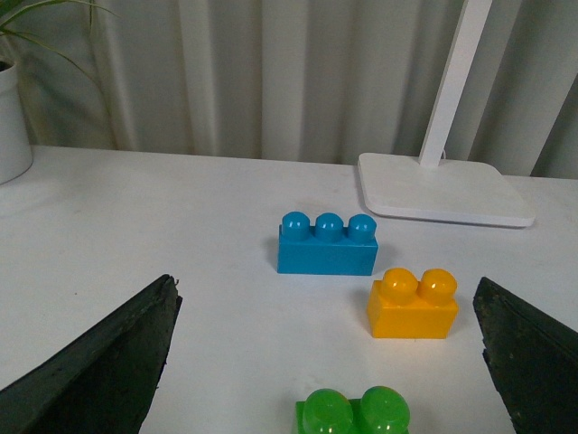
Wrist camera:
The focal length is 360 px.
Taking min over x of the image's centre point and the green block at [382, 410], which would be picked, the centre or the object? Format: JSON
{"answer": "the centre"}
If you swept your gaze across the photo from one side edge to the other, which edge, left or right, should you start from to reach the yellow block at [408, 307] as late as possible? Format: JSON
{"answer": "left"}
